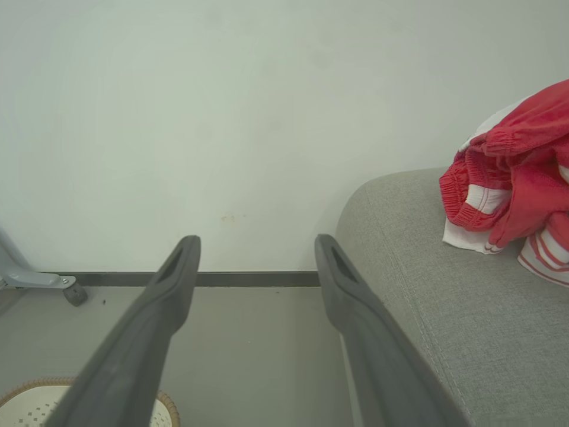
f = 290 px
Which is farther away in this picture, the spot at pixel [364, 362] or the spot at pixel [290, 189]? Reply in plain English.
Probably the spot at pixel [290, 189].
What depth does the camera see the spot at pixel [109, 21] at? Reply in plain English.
Close to 48.1 cm.
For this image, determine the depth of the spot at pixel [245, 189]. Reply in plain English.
62.1 cm.
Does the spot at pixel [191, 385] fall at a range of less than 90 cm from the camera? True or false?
true
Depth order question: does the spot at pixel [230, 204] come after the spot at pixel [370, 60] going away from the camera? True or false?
true
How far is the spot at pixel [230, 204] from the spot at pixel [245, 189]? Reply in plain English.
About 5.2 cm apart.
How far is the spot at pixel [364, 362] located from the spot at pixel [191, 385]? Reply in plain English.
Around 59.2 cm, point to point.
